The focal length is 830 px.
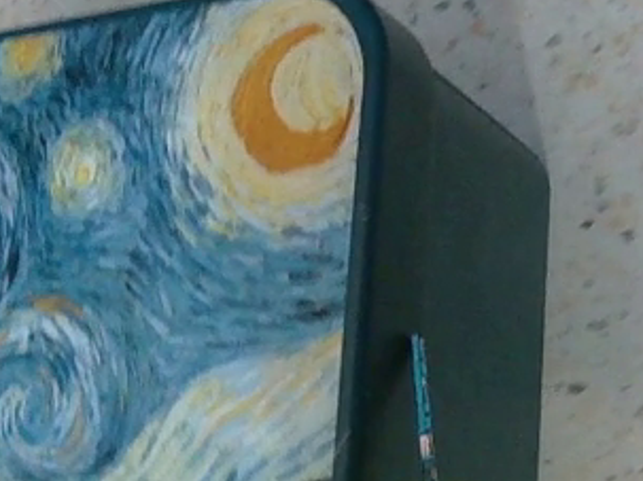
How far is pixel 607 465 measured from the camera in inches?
5.91

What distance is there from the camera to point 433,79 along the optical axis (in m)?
0.116

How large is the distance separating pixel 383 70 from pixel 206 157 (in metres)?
0.028

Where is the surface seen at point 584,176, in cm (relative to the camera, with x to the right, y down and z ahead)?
(5.3, -1.3, 16.2)

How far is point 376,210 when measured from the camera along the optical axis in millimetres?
101

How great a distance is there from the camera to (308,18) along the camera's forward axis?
11.2cm

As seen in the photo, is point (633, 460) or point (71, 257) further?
point (633, 460)

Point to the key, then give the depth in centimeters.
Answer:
(423, 418), 10.2 centimeters

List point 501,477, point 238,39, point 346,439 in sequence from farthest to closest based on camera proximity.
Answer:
point 501,477
point 238,39
point 346,439

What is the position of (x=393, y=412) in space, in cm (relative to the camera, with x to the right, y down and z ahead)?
(0.9, 2.1, 10.2)

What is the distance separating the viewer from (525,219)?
15.0cm

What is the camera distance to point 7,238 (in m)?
0.134

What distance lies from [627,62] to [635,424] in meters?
0.071

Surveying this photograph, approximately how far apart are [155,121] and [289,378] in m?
0.044

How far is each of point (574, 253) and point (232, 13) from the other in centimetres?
8.3

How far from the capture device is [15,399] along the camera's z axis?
0.127m

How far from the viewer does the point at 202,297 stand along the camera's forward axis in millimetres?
112

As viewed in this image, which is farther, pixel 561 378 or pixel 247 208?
pixel 561 378
